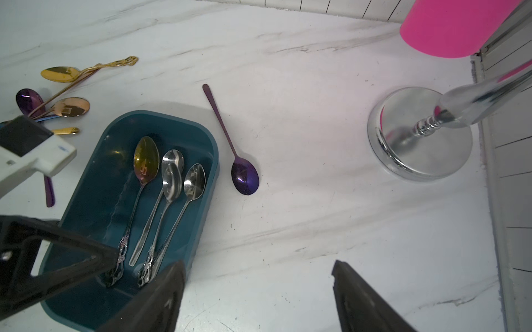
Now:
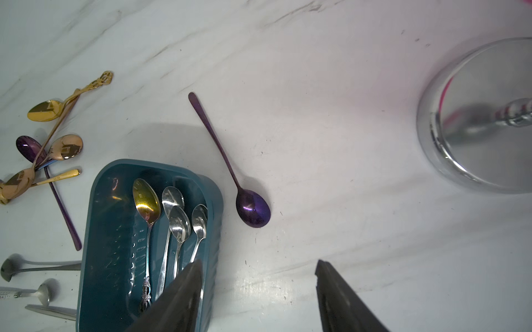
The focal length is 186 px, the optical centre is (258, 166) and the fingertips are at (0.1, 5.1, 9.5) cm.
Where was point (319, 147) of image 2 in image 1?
[301, 137]
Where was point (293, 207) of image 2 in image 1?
[278, 180]
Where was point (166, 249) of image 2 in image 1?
[154, 209]
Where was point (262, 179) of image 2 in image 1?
[255, 156]
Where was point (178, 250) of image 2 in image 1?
[166, 210]
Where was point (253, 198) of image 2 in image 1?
[246, 169]
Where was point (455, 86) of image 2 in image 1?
[387, 111]
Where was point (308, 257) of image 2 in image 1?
[287, 223]
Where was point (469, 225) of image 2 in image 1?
[406, 203]
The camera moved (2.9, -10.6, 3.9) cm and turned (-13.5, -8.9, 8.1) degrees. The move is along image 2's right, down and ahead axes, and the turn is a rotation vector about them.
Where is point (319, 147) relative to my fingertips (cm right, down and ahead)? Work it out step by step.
Same point in image 1: (301, 137)
Lens distortion: small
Corrected for the turn = (301, 137) rotated by (13.5, 8.9, -8.1) degrees = (329, 78)
Shift in y = 78 - 147 = -69 px
Pixels from centre = 78 - 166 = -88 px
Depth = (focal length · move down - pixels from centre · move ahead) / shift = (186 · (-10.6) - (-88) · 3.9) / (-69) = (-1971.6 - (-343.2)) / (-69) = -1628.4 / (-69) = 23.6 cm
Right of the camera ≈ 7.7 cm
Down from the camera ≈ -2.2 cm
Offset = (right, down, depth) - fingertips = (7.7, -2.2, 23.6) - (0.1, 5.1, 9.5) = (7.6, -7.3, 14.1) cm
Between the fingers? no
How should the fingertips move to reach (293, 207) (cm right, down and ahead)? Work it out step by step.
Same point in image 1: (278, 180)
Lens distortion: small
Corrected for the turn = (278, 180) rotated by (13.5, 8.9, -8.1) degrees = (307, 130)
Shift in y = 130 - 207 = -77 px
Pixels from centre = 130 - 166 = -36 px
Depth = (focal length · move down - pixels from centre · move ahead) / shift = (186 · (-10.6) - (-36) · 3.9) / (-77) = (-1971.6 - (-140.4)) / (-77) = -1831.2 / (-77) = 23.8 cm
Right of the camera ≈ 4.5 cm
Down from the camera ≈ 4.9 cm
Offset = (right, down, depth) - fingertips = (4.5, 4.9, 23.8) - (0.1, 5.1, 9.5) = (4.4, -0.2, 14.3) cm
Between the fingers? no
